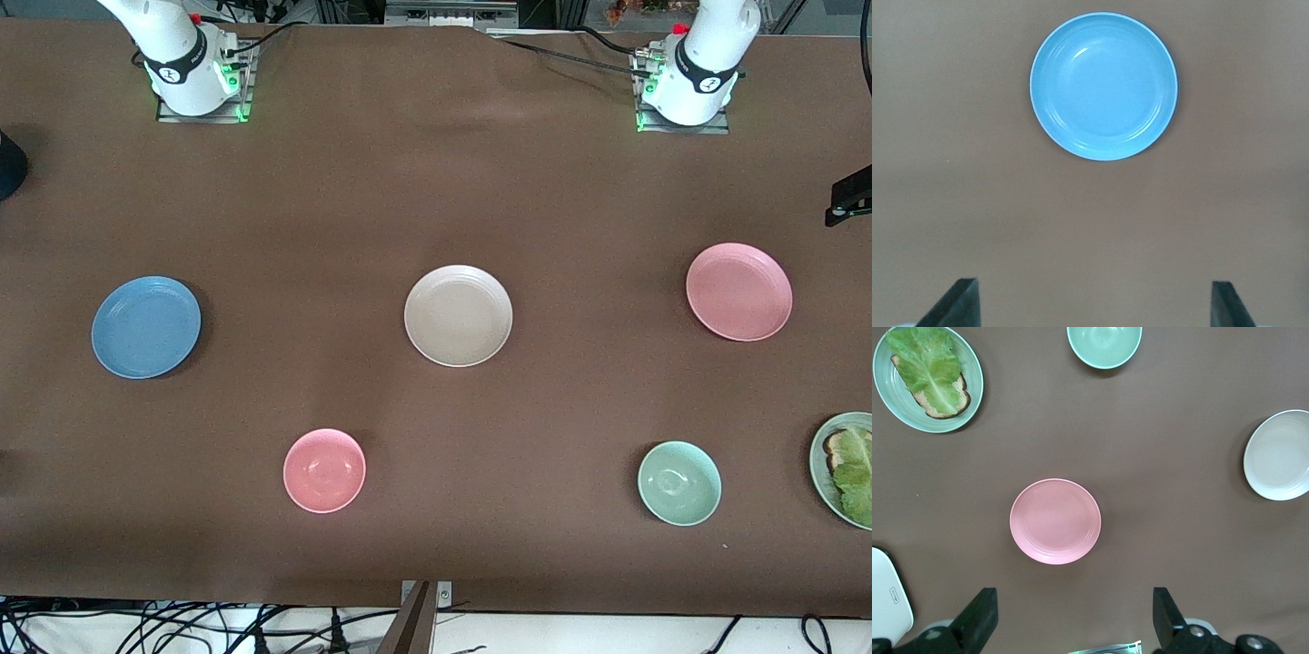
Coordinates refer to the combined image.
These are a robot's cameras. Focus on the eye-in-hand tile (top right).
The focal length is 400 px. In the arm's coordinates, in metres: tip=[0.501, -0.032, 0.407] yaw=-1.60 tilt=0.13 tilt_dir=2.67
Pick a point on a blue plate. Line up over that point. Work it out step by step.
Blue plate: pixel (1104, 85)
Spot straight below the gripper: (1130, 122)
Gap right in the image ≈ -0.038 m
Gap up in the image ≈ 0.051 m
Image right, in the arm's axes = (cos(yaw), sin(yaw)) = (cos(-1.60), sin(-1.60)) = (-0.029, -1.000)
Image up, in the arm's axes = (-sin(yaw), cos(yaw)) = (1.000, -0.029)
Move = gap right × image right + gap up × image up = -0.038 × (-0.029, -1.000) + 0.051 × (1.000, -0.029) = (0.052, 0.037) m
Goal = tip + move = (0.501, -0.032) + (0.052, 0.037) = (0.553, 0.005) m
Length of the move = √(0.052² + 0.037²) = 0.064 m
Lined up before moving (within 0.02 m)? 0.064 ≥ 0.02, so no
